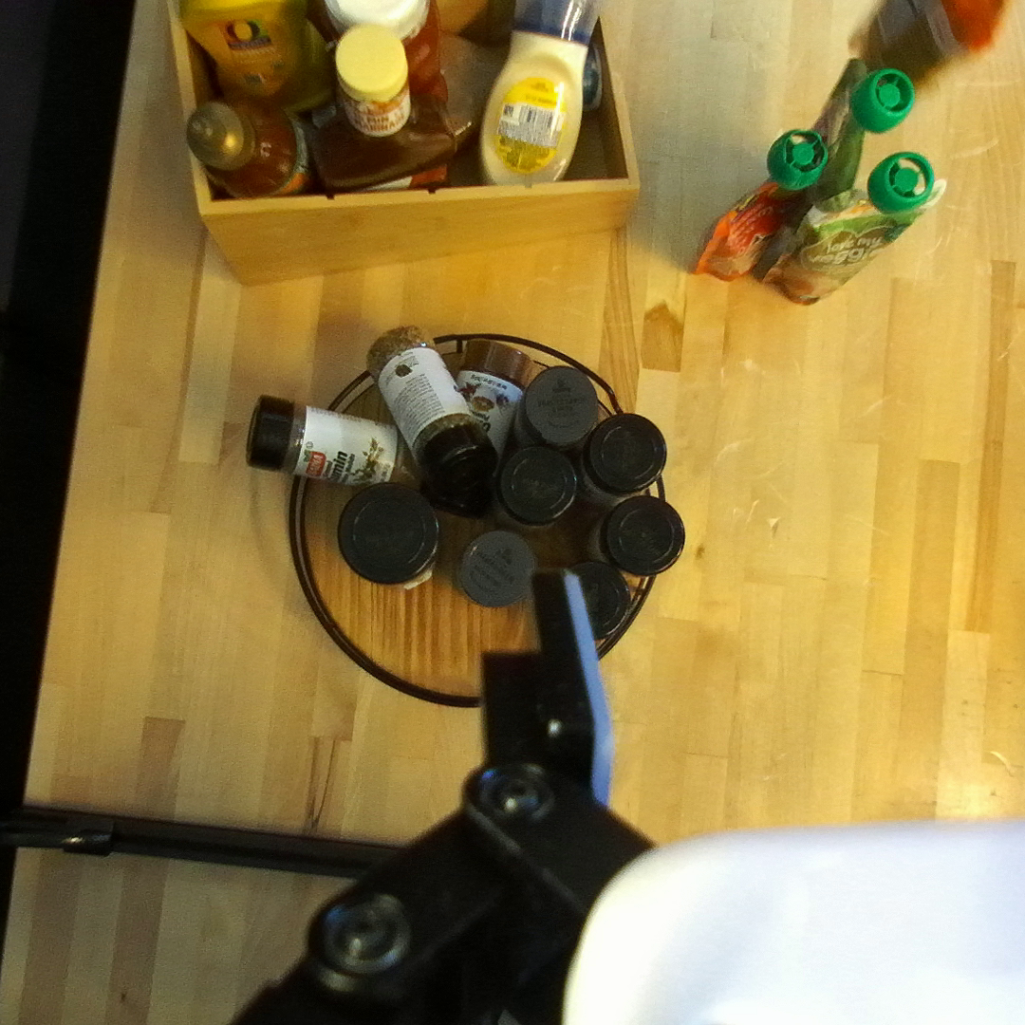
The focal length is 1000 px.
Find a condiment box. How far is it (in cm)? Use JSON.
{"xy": [288, 236], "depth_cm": 62.3}
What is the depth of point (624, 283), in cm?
69.4
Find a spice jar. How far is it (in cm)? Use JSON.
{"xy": [440, 428], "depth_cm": 57.1}
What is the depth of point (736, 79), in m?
0.705
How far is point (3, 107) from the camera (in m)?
0.853
